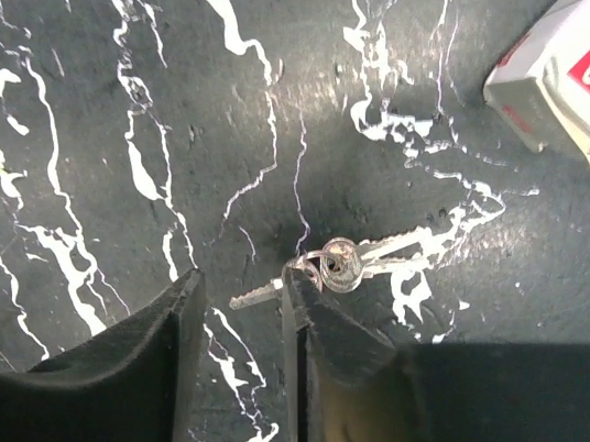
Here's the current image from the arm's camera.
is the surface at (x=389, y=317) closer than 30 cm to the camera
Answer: Yes.
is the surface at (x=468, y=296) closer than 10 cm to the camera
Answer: No.
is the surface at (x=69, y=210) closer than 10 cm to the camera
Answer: No.
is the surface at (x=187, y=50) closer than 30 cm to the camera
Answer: Yes.
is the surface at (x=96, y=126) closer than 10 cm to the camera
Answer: No.
